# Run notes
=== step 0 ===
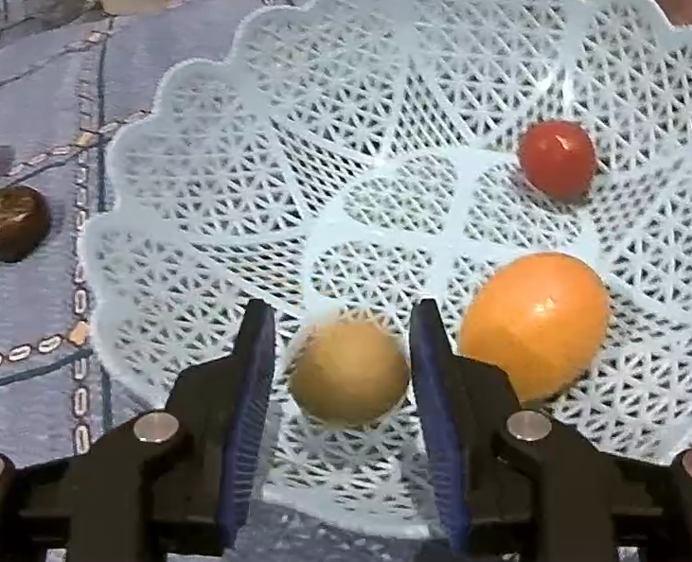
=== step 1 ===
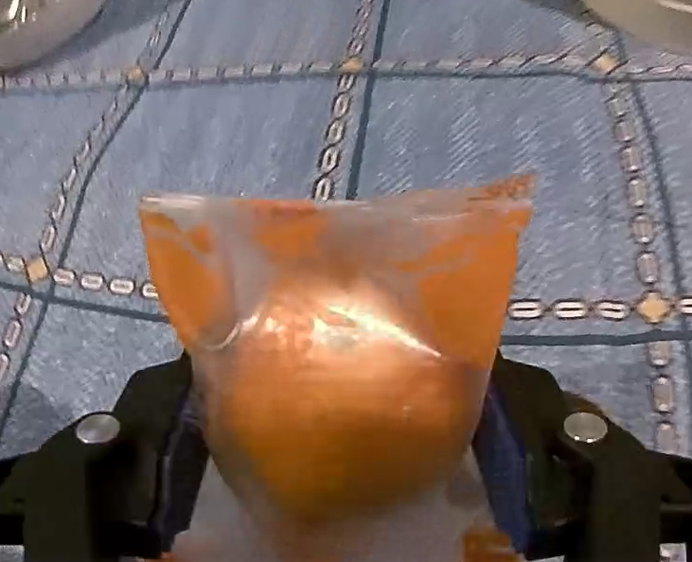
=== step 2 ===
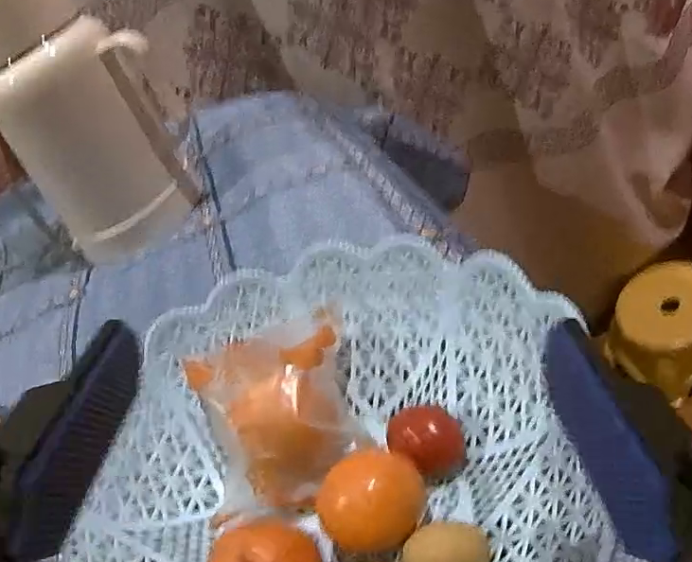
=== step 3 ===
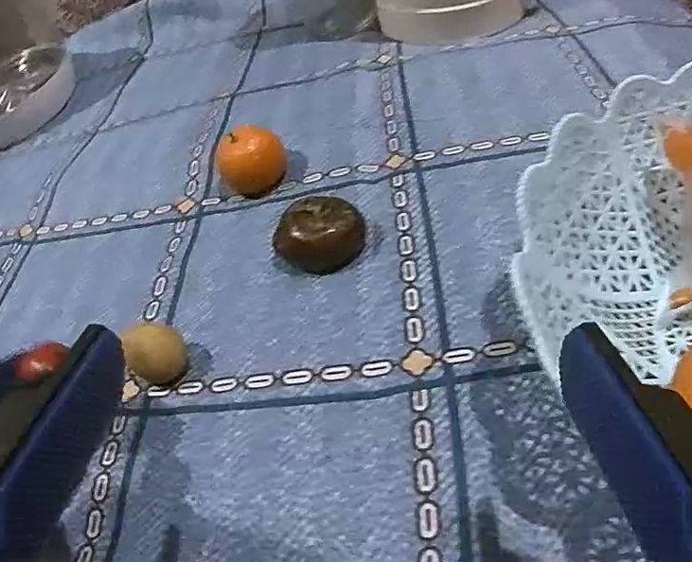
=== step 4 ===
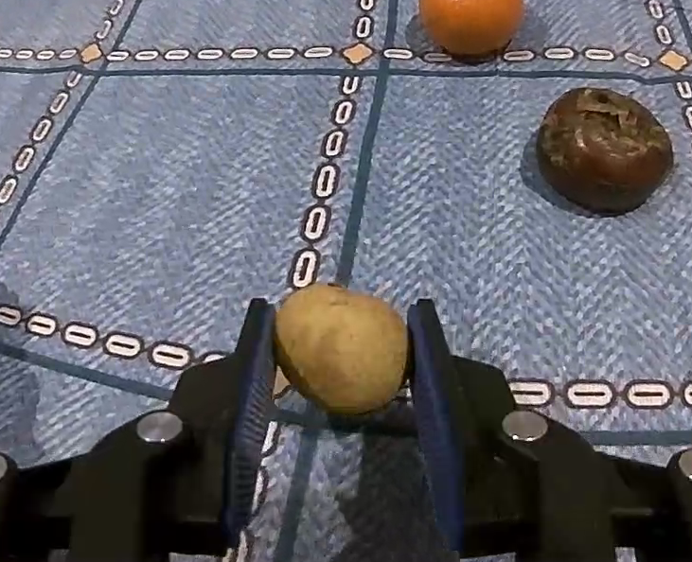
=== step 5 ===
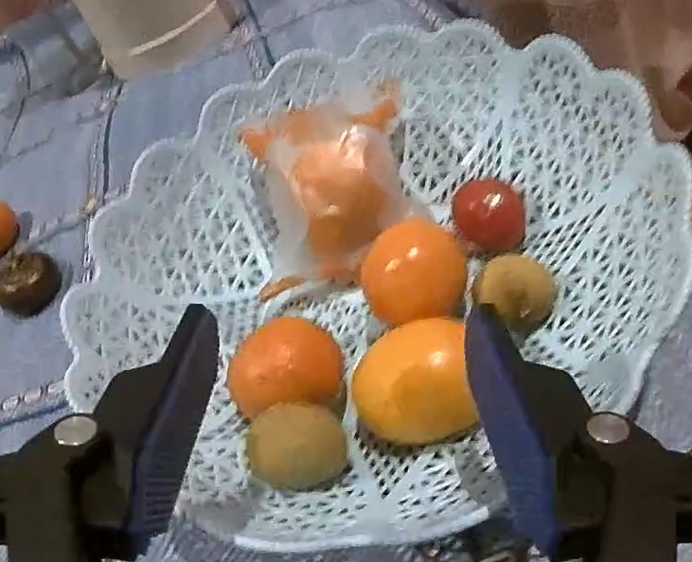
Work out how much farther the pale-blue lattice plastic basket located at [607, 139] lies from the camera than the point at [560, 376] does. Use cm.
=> Approximately 9.4 cm.
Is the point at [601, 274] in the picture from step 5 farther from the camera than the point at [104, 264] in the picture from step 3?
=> No.
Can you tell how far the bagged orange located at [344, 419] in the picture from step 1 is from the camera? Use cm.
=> Approximately 9.2 cm.
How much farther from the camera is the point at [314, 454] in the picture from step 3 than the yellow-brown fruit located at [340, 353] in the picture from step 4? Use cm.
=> 9.3 cm.
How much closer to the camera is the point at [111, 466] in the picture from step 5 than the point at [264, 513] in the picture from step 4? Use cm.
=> 5.3 cm.
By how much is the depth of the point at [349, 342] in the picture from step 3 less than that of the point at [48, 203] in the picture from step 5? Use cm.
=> 11.8 cm.
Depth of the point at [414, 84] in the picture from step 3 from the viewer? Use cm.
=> Approximately 35.5 cm.
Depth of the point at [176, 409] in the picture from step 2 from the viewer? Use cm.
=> Approximately 25.9 cm.
